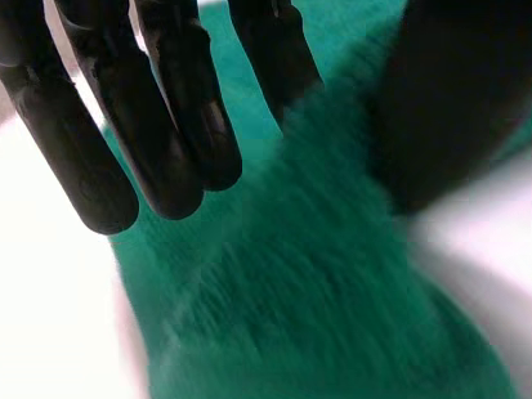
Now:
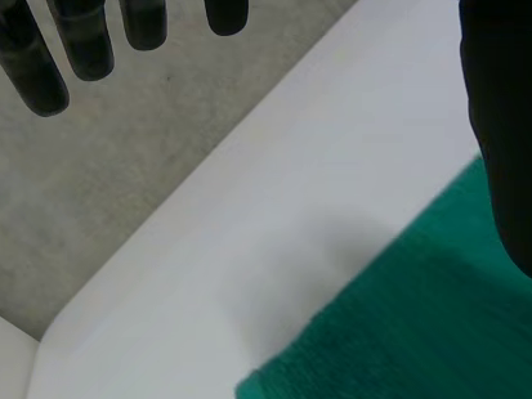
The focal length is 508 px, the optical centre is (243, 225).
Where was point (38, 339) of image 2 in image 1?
out of view
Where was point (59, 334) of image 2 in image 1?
out of view
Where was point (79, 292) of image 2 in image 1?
out of view
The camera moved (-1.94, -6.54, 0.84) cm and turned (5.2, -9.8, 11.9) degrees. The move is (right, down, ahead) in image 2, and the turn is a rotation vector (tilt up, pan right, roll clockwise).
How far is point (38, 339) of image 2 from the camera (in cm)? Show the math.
In image 1: out of view, so can't triangulate
Depth by eye ≈ 65.3 cm
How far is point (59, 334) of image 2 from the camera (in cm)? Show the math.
In image 1: out of view, so can't triangulate
Depth by eye ≈ 58.9 cm
